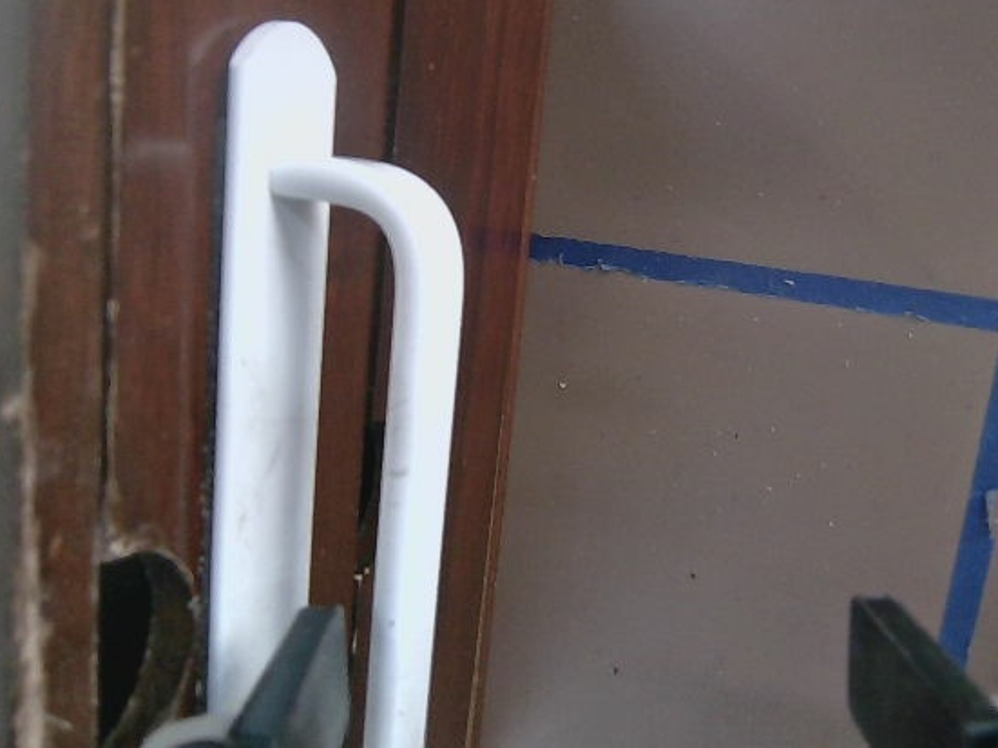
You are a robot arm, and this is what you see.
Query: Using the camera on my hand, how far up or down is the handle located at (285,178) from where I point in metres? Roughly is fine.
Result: Target offset 0.08 m up.
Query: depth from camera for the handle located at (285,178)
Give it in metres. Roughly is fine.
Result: The handle located at (285,178) sits about 0.14 m away.
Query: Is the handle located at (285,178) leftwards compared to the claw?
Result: Yes.
